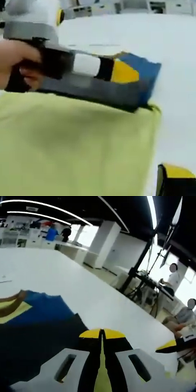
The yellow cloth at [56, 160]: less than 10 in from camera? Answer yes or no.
Yes.
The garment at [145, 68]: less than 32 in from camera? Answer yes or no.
Yes.
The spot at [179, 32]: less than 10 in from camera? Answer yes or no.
No.
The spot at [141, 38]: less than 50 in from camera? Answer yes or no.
Yes.
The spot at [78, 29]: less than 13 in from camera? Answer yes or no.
No.
